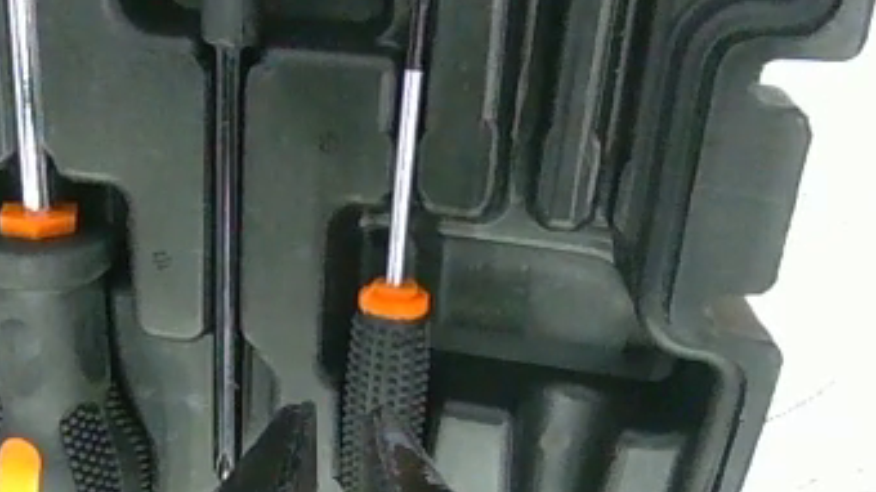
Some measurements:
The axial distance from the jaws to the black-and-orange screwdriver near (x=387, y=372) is 0.6 inches.
